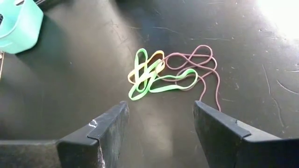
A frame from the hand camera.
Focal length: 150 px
Break down the path from the hand to the teal basket @ column 19, row 23 into its three gripper-frame parts. Give it in cm. 30.5 centimeters left, then 6.4 centimeters up, then 27.2 centimeters forward
